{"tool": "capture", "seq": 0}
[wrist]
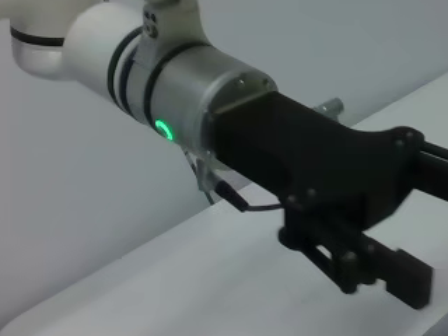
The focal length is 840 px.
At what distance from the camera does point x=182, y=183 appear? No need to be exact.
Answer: 91 cm
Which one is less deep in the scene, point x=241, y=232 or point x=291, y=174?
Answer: Point x=291, y=174
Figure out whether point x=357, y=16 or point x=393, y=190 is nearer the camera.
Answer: Point x=393, y=190
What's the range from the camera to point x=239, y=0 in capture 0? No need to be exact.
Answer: 88 cm
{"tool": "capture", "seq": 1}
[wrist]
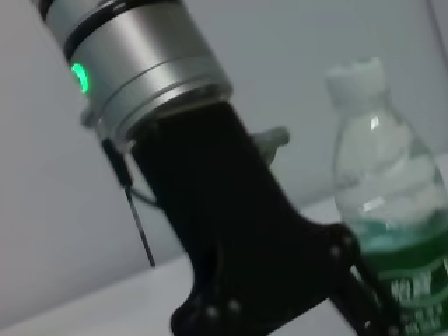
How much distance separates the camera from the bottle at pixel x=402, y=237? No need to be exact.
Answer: 44 cm
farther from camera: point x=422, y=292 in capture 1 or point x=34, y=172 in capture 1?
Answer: Point x=34, y=172 in capture 1
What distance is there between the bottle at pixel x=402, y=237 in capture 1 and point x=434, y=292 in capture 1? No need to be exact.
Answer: 3 cm
